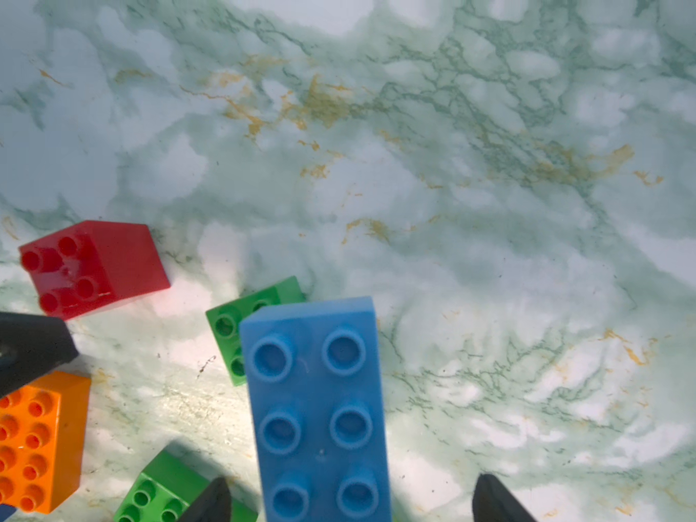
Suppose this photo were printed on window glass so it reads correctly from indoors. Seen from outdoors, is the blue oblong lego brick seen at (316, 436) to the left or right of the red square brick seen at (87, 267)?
left

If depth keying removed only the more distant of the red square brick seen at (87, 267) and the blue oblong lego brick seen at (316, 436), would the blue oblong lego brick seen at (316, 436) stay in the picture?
yes

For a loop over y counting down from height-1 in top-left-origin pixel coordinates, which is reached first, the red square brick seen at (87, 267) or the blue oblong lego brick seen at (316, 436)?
the blue oblong lego brick

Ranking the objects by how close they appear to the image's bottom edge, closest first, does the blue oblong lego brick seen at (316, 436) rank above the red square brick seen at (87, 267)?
yes

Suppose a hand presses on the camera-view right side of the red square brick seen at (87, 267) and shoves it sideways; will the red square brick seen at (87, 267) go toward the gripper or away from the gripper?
away from the gripper

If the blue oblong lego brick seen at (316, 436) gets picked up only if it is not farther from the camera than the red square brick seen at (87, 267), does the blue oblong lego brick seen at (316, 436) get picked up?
yes

